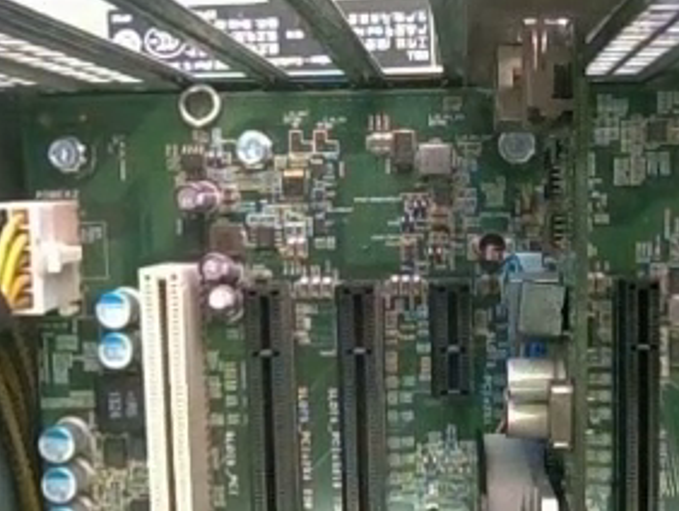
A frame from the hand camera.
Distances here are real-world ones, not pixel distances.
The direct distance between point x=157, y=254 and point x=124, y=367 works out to 2.6 centimeters.
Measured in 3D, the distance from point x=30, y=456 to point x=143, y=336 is 4.1 centimeters.
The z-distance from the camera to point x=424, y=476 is 21.5 centimeters.
